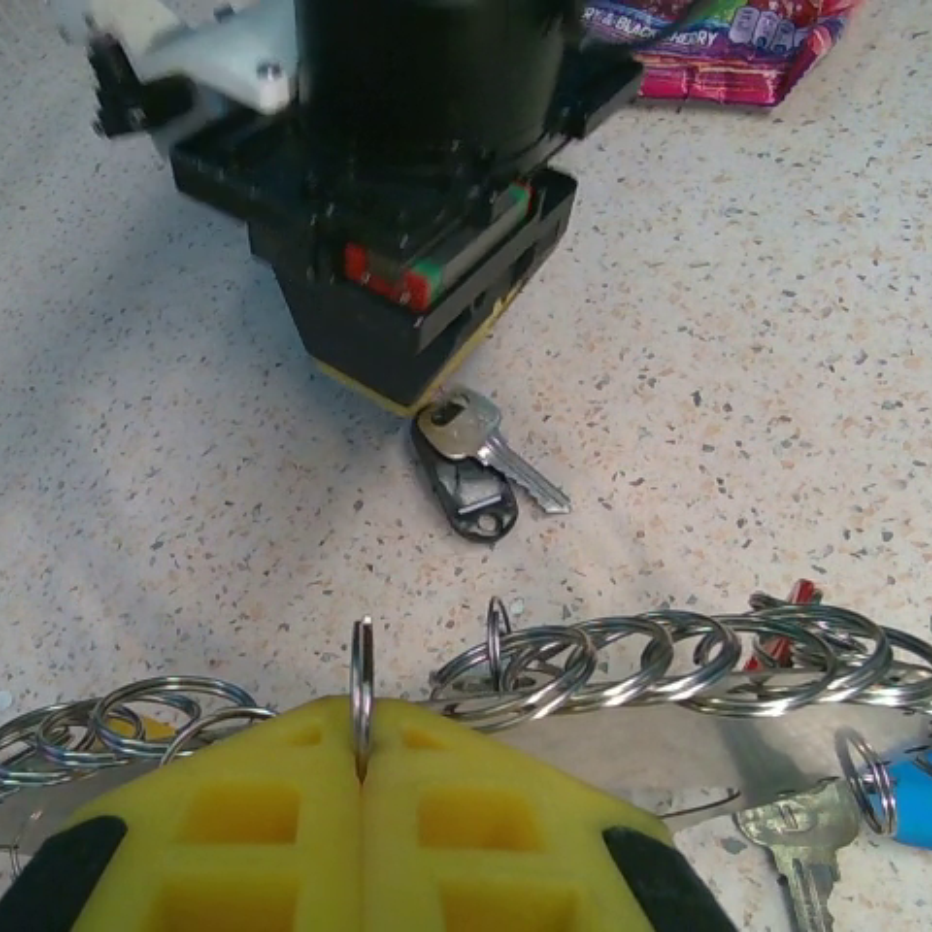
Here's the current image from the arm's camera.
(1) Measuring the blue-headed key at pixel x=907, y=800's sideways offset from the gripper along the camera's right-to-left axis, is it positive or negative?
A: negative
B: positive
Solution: A
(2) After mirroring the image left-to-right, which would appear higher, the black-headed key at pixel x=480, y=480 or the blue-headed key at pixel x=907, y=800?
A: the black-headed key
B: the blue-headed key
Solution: A
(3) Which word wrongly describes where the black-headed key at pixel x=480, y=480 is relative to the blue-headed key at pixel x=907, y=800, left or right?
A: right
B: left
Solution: A
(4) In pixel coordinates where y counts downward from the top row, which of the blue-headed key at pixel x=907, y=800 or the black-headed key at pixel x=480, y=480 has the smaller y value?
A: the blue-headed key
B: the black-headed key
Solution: B
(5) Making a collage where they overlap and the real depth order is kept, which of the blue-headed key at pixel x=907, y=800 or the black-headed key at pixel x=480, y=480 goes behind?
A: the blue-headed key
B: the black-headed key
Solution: B
